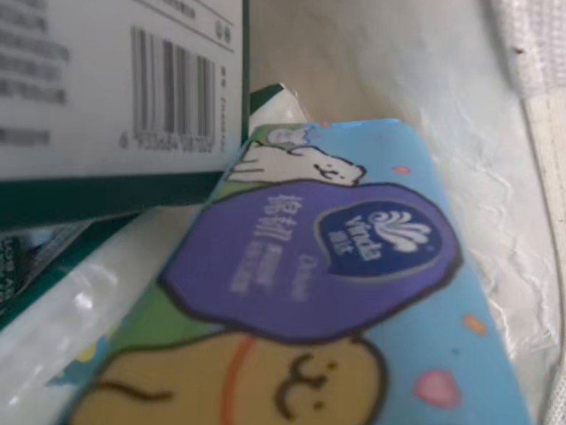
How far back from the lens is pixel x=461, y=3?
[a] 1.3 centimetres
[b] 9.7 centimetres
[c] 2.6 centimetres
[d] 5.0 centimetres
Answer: [b] 9.7 centimetres
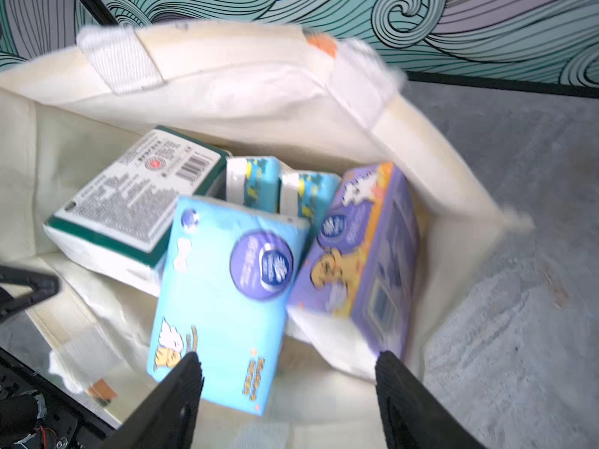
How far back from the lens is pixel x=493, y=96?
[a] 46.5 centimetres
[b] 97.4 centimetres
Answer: [a] 46.5 centimetres
